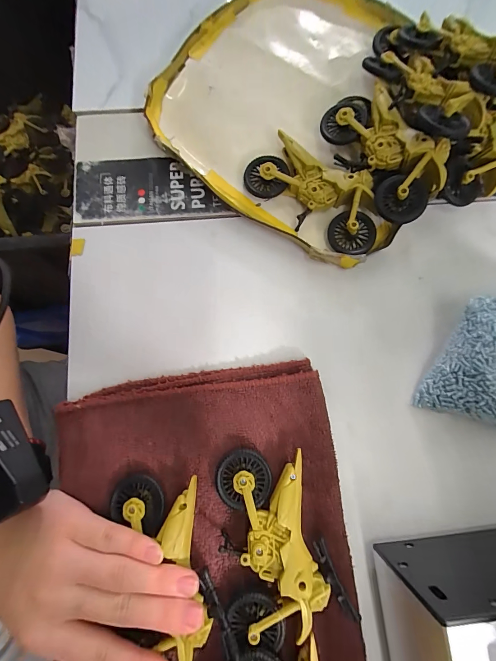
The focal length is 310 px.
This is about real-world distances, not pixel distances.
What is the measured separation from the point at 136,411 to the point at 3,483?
80 millimetres

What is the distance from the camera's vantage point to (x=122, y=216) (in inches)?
10.39

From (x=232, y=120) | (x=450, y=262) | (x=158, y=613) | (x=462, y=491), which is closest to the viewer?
(x=158, y=613)

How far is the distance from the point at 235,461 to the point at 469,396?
169mm

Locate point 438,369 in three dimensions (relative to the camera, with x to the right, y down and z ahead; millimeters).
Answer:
(141, 29, 228)

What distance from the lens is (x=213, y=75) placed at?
28.5cm

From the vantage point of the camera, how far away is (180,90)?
280 millimetres

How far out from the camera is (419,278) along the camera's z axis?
0.851 feet

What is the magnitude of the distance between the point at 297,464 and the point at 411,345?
13.2cm

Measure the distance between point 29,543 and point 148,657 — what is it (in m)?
0.10

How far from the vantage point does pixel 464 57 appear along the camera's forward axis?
0.800ft

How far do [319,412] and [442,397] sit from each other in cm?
9.1

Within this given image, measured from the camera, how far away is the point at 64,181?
0.51 metres

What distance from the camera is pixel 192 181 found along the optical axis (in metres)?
0.27

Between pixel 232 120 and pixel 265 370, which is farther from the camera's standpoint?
pixel 232 120

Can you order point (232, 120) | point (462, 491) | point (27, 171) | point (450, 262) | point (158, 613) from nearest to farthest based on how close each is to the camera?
1. point (158, 613)
2. point (462, 491)
3. point (450, 262)
4. point (232, 120)
5. point (27, 171)

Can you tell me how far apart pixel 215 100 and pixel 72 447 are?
0.33 meters

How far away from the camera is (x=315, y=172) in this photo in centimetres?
25.6

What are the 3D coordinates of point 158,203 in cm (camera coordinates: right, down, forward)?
(-7.7, -11.0, 26.8)

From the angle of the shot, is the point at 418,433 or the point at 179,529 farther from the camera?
the point at 418,433

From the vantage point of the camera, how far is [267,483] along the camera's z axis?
0.21m

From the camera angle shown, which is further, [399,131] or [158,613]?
[399,131]

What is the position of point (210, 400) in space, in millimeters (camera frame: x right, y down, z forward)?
(-28, 52, 229)
